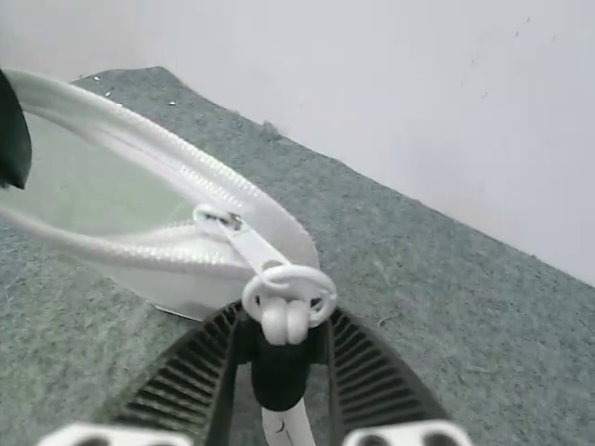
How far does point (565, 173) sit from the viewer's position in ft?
1.170

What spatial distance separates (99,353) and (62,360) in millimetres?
22

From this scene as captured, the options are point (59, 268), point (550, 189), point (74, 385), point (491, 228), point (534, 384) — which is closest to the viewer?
point (74, 385)

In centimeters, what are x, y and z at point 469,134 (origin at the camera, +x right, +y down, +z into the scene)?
(15.2, -8.3, 39.2)

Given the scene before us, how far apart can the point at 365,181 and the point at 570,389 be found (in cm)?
26.9

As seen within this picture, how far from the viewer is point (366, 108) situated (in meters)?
0.448

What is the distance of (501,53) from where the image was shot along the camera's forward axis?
13.79 inches

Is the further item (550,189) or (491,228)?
(491,228)

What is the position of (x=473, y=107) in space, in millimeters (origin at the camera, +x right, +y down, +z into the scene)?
(151, -105, 381)

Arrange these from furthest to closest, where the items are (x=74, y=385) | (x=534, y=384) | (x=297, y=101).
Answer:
(x=297, y=101) > (x=534, y=384) > (x=74, y=385)

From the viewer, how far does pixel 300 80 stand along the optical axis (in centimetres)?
48.6

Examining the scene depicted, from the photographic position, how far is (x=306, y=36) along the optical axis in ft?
1.508

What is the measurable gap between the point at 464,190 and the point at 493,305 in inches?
4.85

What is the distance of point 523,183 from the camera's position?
0.380 metres

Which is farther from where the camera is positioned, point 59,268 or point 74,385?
point 59,268

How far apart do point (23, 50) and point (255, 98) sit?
2.269 ft

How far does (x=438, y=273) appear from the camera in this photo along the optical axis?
1.203 ft

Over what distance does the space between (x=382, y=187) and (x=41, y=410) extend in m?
0.359

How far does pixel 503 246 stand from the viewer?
0.407 meters

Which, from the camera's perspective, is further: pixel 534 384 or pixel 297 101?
pixel 297 101

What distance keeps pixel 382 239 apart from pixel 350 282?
0.229 ft

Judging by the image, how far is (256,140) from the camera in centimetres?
51.3

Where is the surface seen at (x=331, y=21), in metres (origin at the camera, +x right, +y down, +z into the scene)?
(0.025, -0.209, 0.435)
